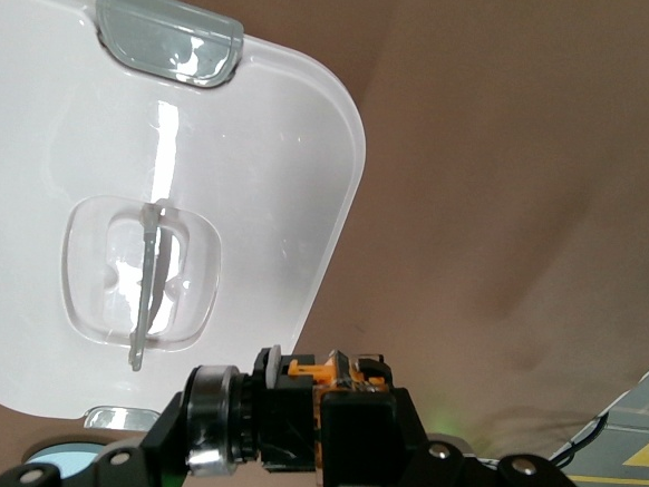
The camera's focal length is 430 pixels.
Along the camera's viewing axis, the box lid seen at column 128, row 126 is 22.5 cm out.
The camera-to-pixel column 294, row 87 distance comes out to 22.4 cm.
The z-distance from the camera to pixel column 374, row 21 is 35.6 cm.
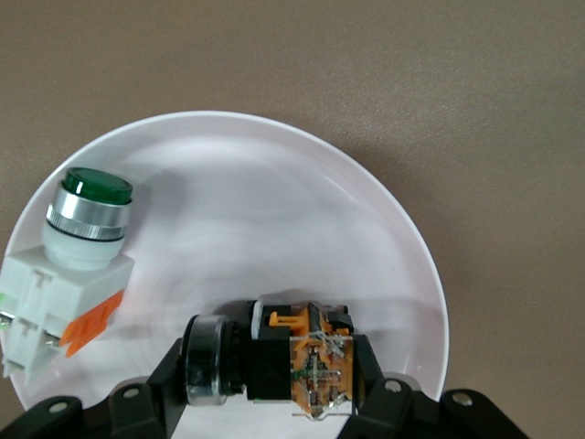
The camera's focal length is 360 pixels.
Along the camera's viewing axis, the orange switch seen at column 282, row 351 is 13.0 cm out.
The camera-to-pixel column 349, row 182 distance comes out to 13.7 cm.
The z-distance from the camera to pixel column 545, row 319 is 15.1 cm.
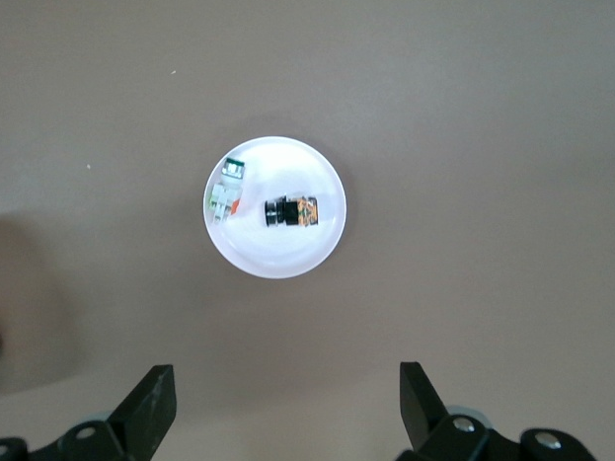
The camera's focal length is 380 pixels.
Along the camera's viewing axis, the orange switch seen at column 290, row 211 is 48.3 cm out.
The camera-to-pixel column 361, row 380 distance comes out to 56.4 cm.
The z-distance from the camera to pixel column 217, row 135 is 49.3 cm.
